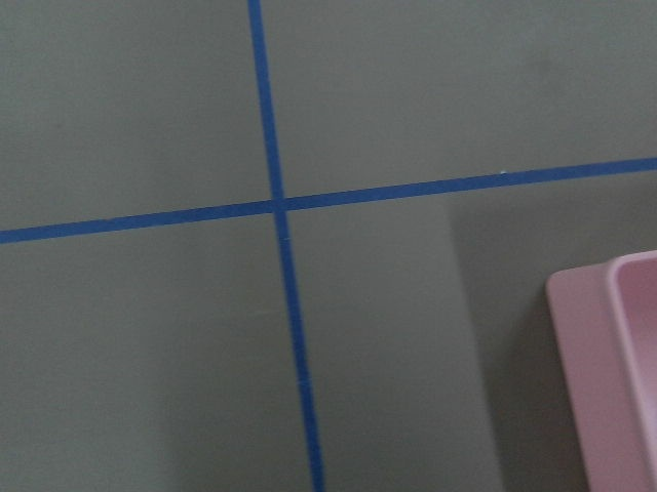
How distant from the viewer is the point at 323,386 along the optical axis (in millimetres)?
365

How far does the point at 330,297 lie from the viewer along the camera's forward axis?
1.209 feet

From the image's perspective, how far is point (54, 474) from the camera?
36.1cm

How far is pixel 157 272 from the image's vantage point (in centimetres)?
36.9

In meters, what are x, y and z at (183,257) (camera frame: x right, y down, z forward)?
(-0.113, 0.008, 0.370)

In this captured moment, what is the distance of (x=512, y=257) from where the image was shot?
0.370m

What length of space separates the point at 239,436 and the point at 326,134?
242 mm

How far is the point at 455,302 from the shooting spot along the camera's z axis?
1.207 feet

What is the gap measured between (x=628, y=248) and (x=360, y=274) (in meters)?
0.210

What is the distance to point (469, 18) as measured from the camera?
1.249 ft

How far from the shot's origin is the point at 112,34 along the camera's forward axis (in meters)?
0.379

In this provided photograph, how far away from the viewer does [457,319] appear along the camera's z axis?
0.367m

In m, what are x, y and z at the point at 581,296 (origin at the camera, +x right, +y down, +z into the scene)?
(0.169, 0.033, 0.318)

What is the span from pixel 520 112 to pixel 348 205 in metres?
0.155

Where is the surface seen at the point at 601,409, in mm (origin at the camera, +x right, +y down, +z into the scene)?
(181, 108, 316)

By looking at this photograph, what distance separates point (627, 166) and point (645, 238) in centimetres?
5.8

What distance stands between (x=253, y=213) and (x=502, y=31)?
0.809 ft

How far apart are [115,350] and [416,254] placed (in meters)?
0.243
